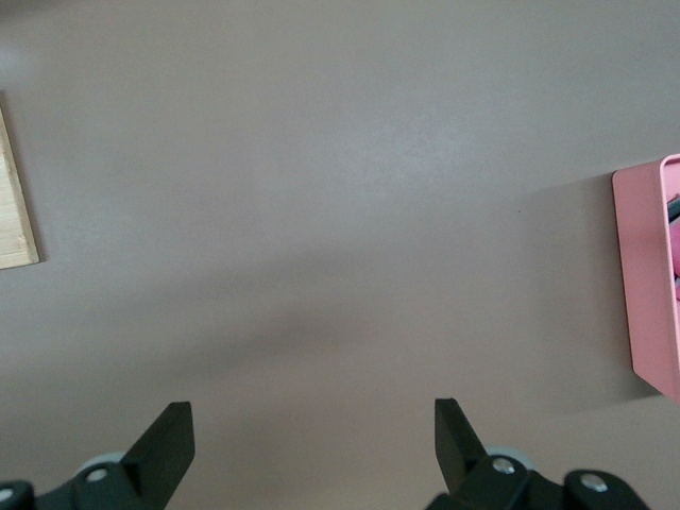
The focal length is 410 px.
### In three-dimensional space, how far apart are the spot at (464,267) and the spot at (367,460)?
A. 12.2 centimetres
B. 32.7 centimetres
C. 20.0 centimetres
B.

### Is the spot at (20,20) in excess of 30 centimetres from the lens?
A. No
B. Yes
B.

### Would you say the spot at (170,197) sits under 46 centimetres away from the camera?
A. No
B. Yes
A.

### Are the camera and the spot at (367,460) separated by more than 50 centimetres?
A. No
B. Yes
B.

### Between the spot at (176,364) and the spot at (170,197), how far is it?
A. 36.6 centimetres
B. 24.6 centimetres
B.

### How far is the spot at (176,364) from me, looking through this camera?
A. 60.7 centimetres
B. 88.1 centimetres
A.

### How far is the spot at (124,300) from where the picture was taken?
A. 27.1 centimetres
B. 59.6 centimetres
B.

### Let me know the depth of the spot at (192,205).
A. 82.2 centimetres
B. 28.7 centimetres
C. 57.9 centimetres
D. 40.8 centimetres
C.

